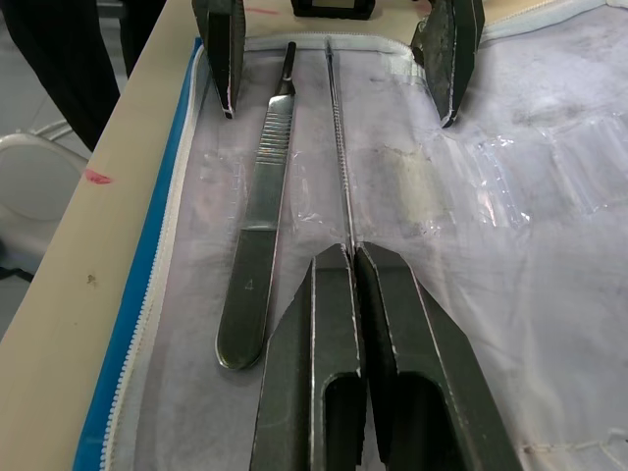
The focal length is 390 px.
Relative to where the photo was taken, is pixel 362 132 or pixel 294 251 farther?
pixel 362 132

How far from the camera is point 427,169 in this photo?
0.12 m

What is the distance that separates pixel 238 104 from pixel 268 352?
0.10 m

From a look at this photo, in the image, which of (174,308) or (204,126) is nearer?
(174,308)

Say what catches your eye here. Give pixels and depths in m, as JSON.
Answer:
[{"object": "flat scalpel handle", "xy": [257, 217], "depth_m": 0.110}, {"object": "thin straight probe", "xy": [340, 148], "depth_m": 0.126}]

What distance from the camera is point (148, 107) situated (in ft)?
0.47

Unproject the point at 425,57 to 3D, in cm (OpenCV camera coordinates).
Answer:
(4.3, -6.7, 14.9)

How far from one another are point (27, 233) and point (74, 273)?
0.19 metres

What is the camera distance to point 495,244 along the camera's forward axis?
0.349 feet

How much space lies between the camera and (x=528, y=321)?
9.5 cm

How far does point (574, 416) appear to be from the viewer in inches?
3.31

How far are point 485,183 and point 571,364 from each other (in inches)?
2.15

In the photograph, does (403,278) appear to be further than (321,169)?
No

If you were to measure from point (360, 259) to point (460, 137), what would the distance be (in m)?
0.06

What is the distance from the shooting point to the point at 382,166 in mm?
122

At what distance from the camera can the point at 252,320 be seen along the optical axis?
0.301ft

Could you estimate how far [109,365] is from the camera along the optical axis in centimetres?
8.9

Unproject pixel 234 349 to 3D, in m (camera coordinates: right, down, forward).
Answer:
(-0.019, 0.027, 0.088)
